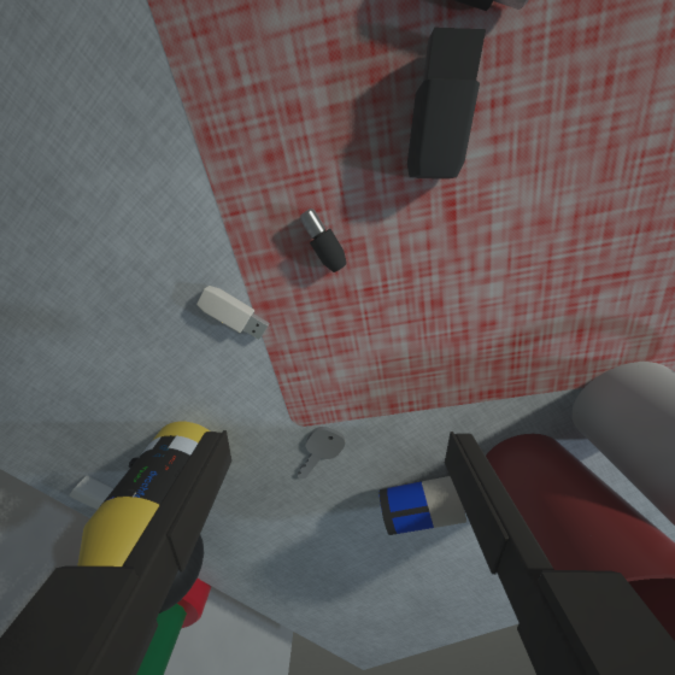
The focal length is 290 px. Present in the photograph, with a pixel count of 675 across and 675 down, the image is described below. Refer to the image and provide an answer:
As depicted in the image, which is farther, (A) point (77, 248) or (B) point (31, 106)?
(A) point (77, 248)

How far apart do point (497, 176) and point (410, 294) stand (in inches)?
2.90

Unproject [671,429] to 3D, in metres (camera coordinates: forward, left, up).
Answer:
(0.155, -0.177, -0.049)

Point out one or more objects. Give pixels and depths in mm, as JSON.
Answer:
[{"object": "cup", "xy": [586, 520], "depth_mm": 157}, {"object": "plug", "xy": [323, 241], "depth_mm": 153}, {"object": "battery", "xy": [421, 506], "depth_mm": 223}, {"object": "bottle", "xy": [138, 497], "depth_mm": 170}, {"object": "key", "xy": [321, 447], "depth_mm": 230}]

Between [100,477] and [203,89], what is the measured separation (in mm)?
304

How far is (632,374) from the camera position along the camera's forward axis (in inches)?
7.38

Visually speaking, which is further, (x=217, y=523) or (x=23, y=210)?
(x=217, y=523)

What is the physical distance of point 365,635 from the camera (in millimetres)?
374

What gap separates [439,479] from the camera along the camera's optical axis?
0.780 ft

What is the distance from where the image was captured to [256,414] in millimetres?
222

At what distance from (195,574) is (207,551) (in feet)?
0.20

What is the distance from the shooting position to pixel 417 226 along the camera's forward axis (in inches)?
6.36

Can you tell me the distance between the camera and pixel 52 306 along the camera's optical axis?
18.8 centimetres

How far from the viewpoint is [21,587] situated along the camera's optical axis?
330 mm

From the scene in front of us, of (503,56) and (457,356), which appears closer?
(503,56)

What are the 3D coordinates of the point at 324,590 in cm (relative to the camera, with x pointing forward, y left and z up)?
(32.8, 1.4, -28.4)

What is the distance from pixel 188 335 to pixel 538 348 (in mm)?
231

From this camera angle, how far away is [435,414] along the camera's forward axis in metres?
0.22
